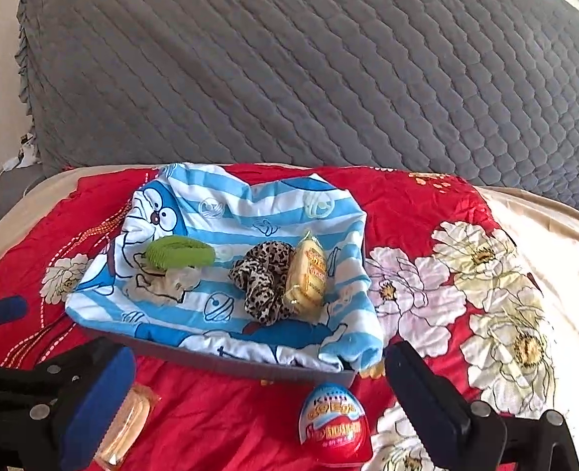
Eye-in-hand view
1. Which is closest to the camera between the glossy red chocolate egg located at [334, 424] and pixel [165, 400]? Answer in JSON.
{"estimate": "glossy red chocolate egg located at [334, 424]"}
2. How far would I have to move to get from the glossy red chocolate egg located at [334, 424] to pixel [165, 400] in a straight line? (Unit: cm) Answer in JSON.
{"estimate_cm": 15.7}
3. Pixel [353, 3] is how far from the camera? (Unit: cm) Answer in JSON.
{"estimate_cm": 45.6}
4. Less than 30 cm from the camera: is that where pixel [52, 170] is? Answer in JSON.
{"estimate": false}
